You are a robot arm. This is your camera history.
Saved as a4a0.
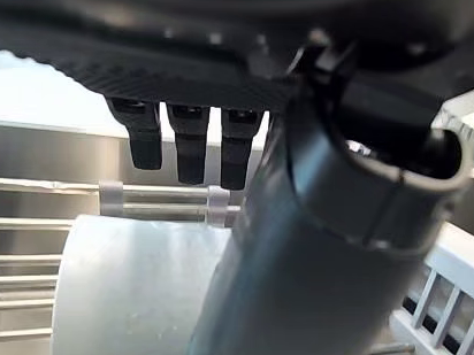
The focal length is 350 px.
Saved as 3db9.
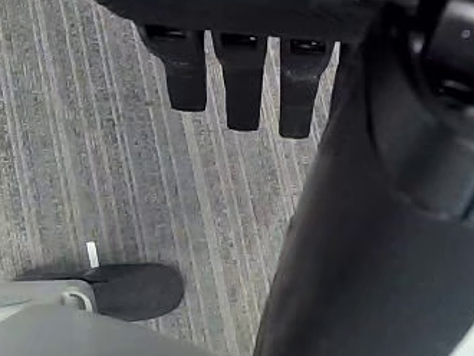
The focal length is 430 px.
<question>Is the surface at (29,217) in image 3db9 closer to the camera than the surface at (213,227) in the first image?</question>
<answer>Nope</answer>
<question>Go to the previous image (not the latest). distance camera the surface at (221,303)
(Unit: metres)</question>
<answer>About 0.065m</answer>
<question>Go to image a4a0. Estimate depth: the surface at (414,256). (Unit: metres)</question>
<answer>About 0.052m</answer>
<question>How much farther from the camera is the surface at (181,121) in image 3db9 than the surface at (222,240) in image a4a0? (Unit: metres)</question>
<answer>0.426m</answer>
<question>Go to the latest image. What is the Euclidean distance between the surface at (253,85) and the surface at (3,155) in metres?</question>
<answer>About 0.499m</answer>
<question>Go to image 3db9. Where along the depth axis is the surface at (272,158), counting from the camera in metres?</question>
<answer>About 0.612m</answer>
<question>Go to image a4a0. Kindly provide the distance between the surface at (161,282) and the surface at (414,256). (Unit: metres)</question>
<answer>About 0.118m</answer>
